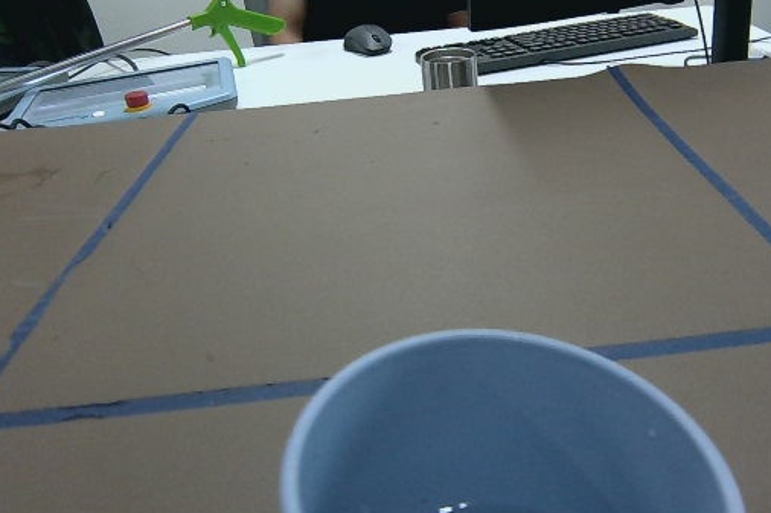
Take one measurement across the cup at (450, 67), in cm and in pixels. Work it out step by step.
Physical size ≈ 5.4 cm
Endpoints: (423, 70), (476, 65)
Size in the image = sqrt((476 - 423)^2 + (70 - 65)^2) = 53 px
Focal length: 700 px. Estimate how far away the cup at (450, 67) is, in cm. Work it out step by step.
Distance = focal length * physical size / size in the image = 700 * 5.4 / 53 = 71.3 cm
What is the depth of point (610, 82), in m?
0.657
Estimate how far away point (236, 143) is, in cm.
58.7
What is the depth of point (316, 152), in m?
0.553
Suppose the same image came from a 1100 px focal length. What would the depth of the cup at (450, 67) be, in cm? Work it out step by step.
Distance = focal length * physical size / size in the image = 1100 * 5.4 / 53 = 112.1 cm
